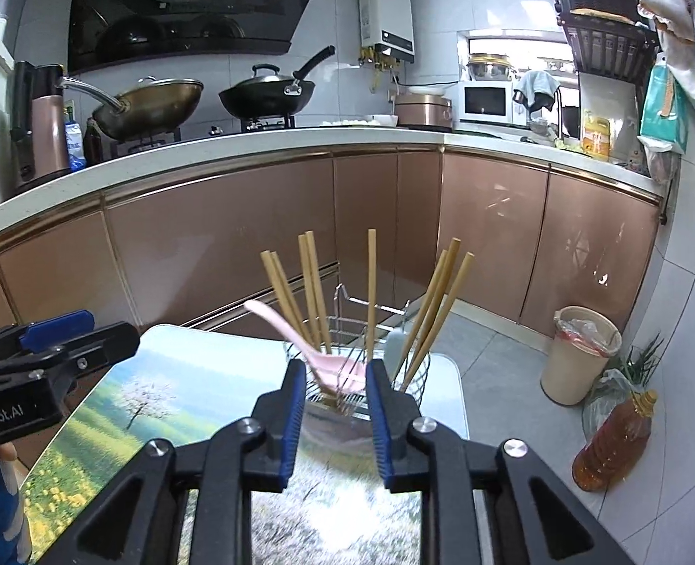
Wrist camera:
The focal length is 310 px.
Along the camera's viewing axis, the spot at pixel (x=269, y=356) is 48.4 centimeters out.
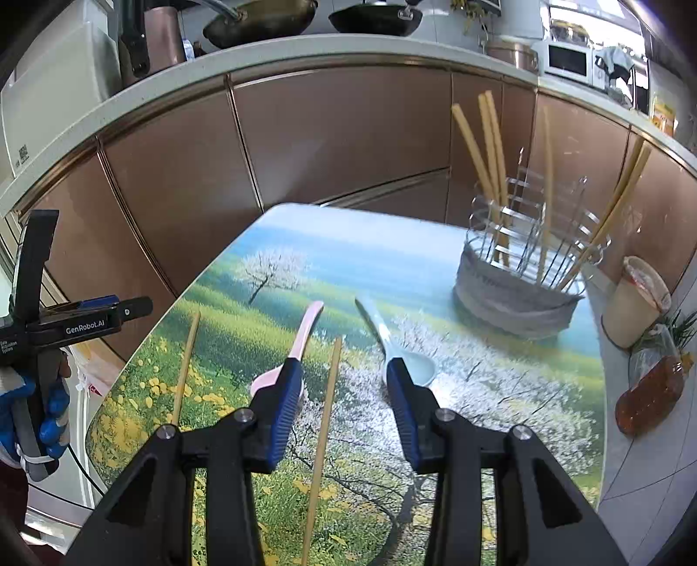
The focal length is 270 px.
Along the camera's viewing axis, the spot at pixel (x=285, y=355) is 27.8 centimeters out.
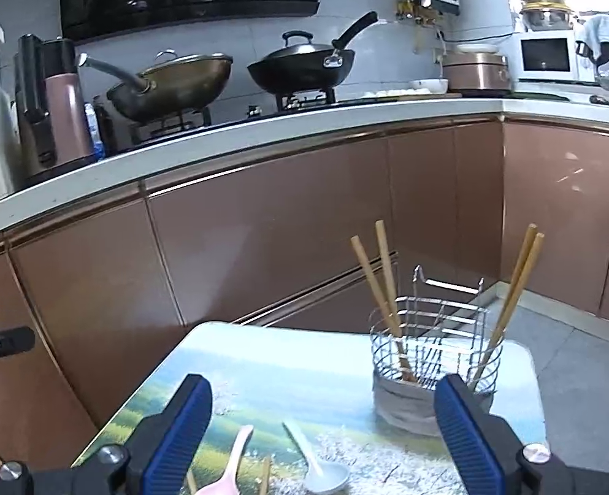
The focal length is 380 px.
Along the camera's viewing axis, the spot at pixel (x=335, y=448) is 39.6 centimeters out.
